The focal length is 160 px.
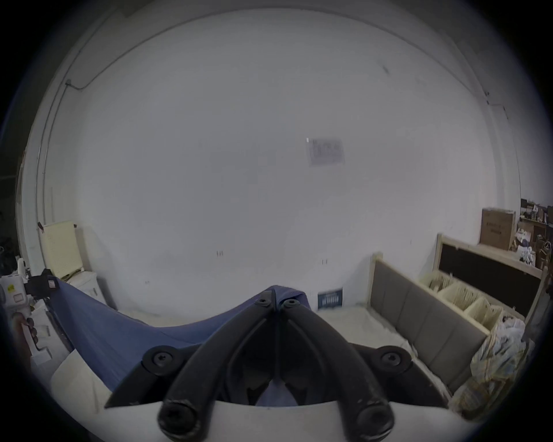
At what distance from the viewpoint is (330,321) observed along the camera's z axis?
81.9cm

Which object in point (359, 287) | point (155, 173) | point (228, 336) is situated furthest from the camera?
point (359, 287)

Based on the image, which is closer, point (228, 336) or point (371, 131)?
point (228, 336)

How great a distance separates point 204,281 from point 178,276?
0.180m

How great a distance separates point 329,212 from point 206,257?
747 mm

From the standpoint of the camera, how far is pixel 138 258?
84.5 centimetres

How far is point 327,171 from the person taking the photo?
33.89 inches

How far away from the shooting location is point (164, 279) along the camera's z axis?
0.872 m

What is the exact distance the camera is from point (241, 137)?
31.81 inches

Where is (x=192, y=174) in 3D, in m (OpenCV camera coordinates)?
(-0.471, -0.262, 0.815)

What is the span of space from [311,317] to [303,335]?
1.2cm

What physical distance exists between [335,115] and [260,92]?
1.541ft

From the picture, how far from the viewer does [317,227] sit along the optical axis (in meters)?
0.894

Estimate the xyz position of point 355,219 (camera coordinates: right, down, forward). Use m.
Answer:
(0.470, -0.013, 0.897)

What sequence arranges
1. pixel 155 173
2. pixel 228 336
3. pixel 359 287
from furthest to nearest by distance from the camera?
pixel 359 287
pixel 155 173
pixel 228 336

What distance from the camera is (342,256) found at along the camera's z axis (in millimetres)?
921

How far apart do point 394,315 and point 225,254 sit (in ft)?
3.175

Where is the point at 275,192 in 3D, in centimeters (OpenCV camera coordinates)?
(-0.5, -15.5, 85.9)

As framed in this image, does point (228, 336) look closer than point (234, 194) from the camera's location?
Yes

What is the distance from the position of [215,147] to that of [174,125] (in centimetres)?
34.0

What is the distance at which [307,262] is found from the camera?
36.01 inches

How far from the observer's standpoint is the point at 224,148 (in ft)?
2.659
